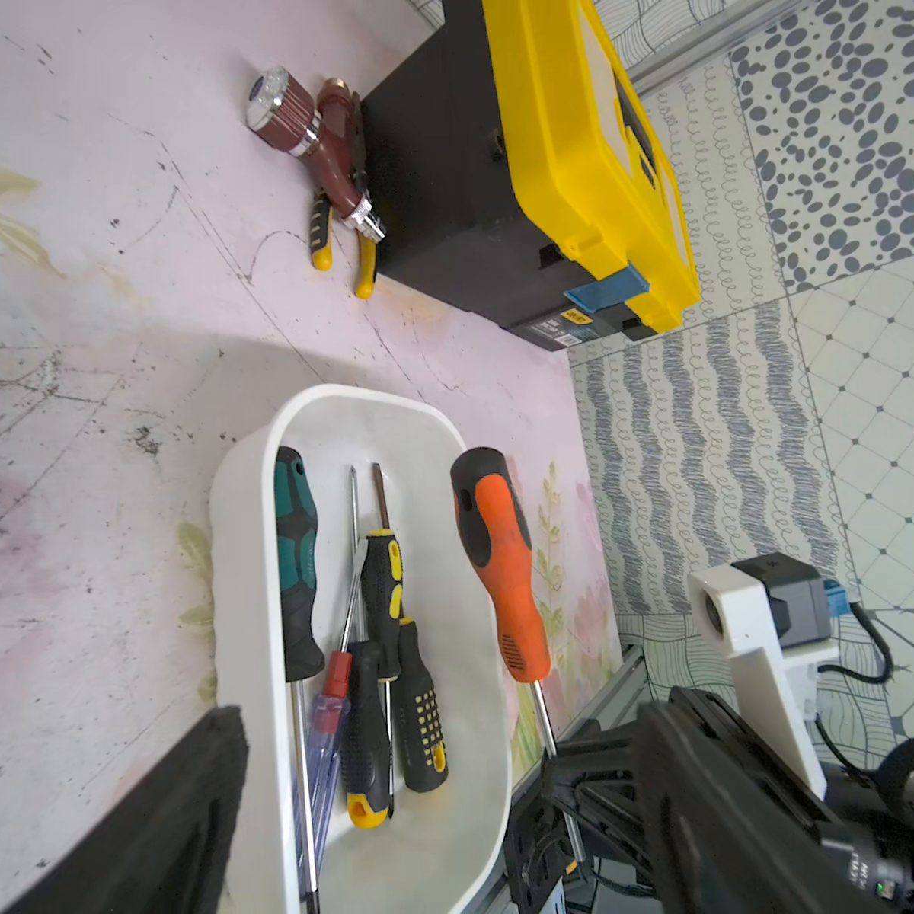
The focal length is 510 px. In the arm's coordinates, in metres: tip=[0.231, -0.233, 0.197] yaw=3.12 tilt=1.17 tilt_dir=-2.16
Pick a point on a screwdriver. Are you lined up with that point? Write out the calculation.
Screwdriver: at (491, 519)
Where the gripper would land if lowered straight down: (67, 713)
Error right in the image ≈ 0.101 m
Error up in the image ≈ 0.071 m
Image right, in the arm's axes = (cos(yaw), sin(yaw)) = (cos(3.12), sin(3.12)) = (-1.000, 0.022)
Image up, in the arm's axes = (-sin(yaw), cos(yaw)) = (-0.022, -1.000)
Move = error right × image right + error up × image up = 0.101 × (-1.000, 0.022) + 0.071 × (-0.022, -1.000) = (-0.103, -0.069) m
New position = tip + move = (0.231, -0.233) + (-0.103, -0.069) = (0.128, -0.302) m
Distance to move = √((-0.103)² + (-0.069)²) = 0.124 m
Lined up (within 0.02 m)? 0.124 ≥ 0.02, so no
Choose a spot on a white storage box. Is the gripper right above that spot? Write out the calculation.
White storage box: at (415, 864)
Where the gripper would land if lowered straight down: (67, 713)
Error right in the image ≈ 0.178 m
Error up in the image ≈ -0.075 m
Image right, in the arm's axes = (cos(yaw), sin(yaw)) = (cos(3.12), sin(3.12)) = (-1.000, 0.022)
Image up, in the arm's axes = (-sin(yaw), cos(yaw)) = (-0.022, -1.000)
Move = error right × image right + error up × image up = 0.178 × (-1.000, 0.022) + (-0.075) × (-0.022, -1.000) = (-0.176, 0.079) m
New position = tip + move = (0.231, -0.233) + (-0.176, 0.079) = (0.055, -0.154) m
Distance to move = √((-0.176)² + 0.079²) = 0.193 m
Lined up (within 0.02 m)? 0.193 ≥ 0.02, so no
